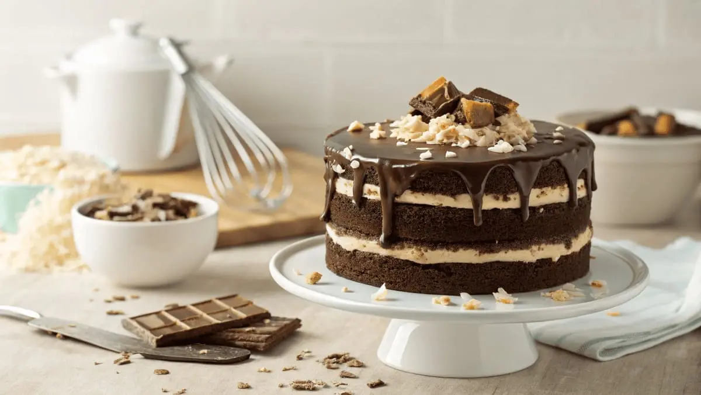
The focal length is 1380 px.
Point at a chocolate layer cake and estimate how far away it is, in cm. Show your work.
Position in the image: (459, 198)
Edges: (326, 198), (589, 198)
Size in pixels = 589 − 326 = 263 px
Physical size ≈ 18.8 cm
Depth = focal length × physical size ÷ size in pixels = 1380 × 18.8 ÷ 263 = 98.6 cm
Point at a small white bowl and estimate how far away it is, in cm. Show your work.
Position in the image: (146, 245)
Edges: (76, 248), (215, 241)
Size in pixels = √((215 − 76)² + (248 − 241)²) = 139 px
Physical size ≈ 11.7 cm
Depth = focal length × physical size ÷ size in pixels = 1380 × 11.7 ÷ 139 = 116.2 cm
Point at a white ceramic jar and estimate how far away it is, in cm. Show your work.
Position in the image: (126, 101)
Edges: (76, 51), (189, 165)
Size in pixels = √((189 − 76)² + (165 − 51)²) = 161 px
Physical size ≈ 17.7 cm
Depth = focal length × physical size ÷ size in pixels = 1380 × 17.7 ÷ 161 = 151.7 cm
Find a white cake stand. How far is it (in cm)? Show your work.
Position in the image: (455, 325)
Edges: (273, 278), (640, 292)
Size in pixels = √((640 − 273)² + (292 − 278)²) = 367 px
Physical size ≈ 26.7 cm
Depth = focal length × physical size ÷ size in pixels = 1380 × 26.7 ÷ 367 = 100.4 cm
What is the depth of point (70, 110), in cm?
154.6
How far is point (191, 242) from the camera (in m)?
1.17
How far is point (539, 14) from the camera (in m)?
1.59
